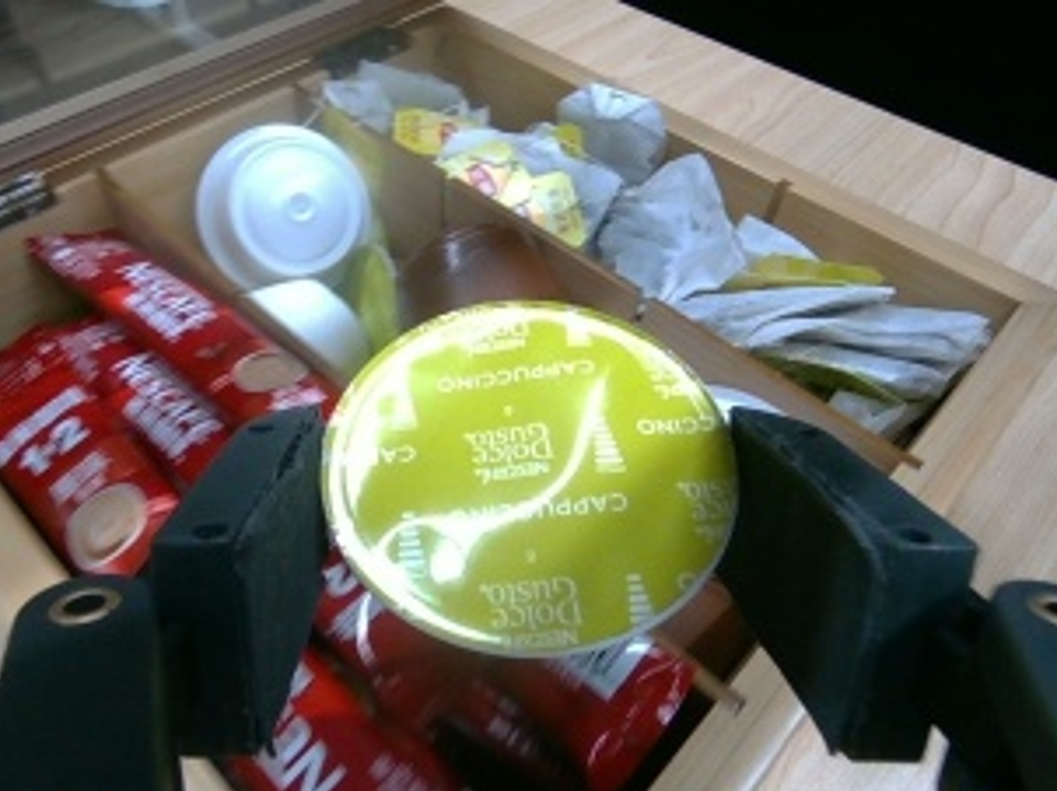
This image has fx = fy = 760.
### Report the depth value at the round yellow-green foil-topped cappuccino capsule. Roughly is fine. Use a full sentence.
The distance from the camera to the round yellow-green foil-topped cappuccino capsule is 9 cm.

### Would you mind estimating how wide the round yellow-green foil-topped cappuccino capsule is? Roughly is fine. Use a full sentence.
The estimated width of the round yellow-green foil-topped cappuccino capsule is 5 cm.

